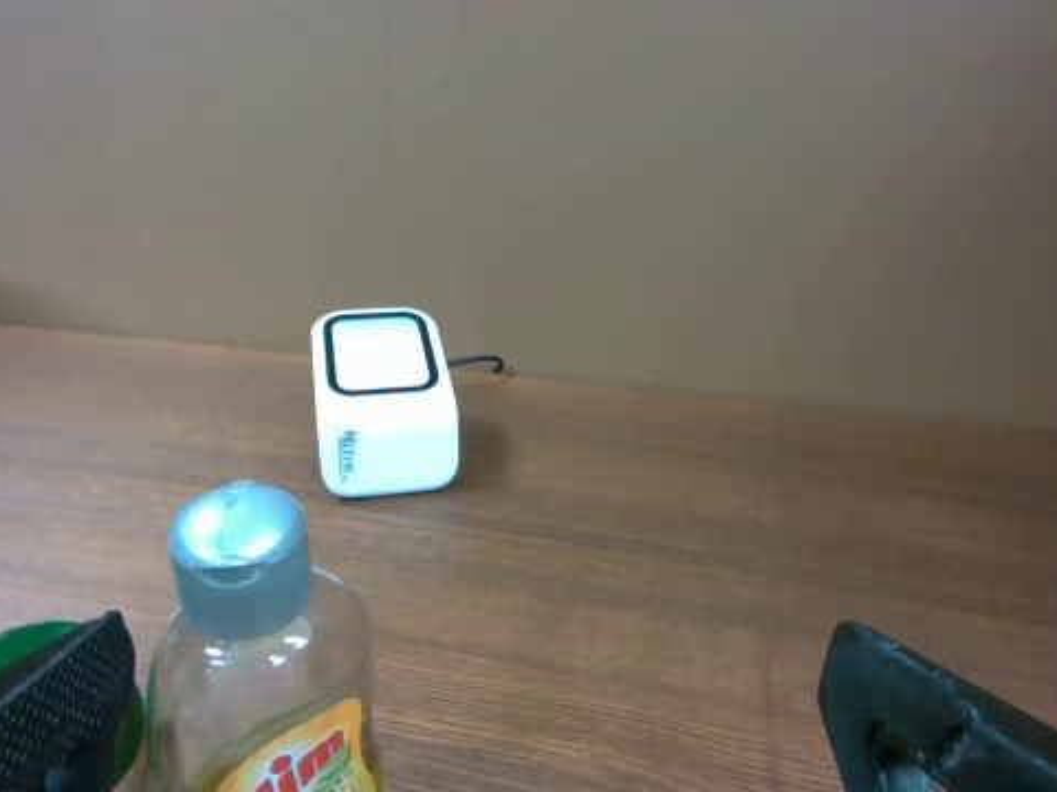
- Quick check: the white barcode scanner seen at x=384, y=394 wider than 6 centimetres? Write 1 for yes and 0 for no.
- 1
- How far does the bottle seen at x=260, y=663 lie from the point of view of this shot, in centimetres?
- About 16.8 centimetres from the camera.
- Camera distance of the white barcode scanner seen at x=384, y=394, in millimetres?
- It's 464 millimetres away.
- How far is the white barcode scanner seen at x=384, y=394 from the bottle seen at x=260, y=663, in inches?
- ~11.9 inches
